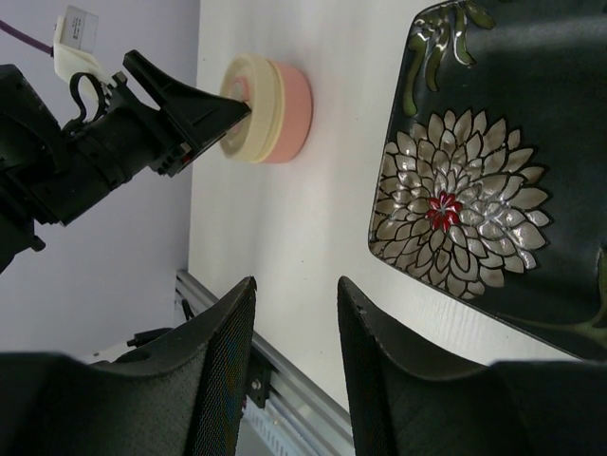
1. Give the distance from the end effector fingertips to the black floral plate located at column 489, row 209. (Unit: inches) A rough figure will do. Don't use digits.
six inches
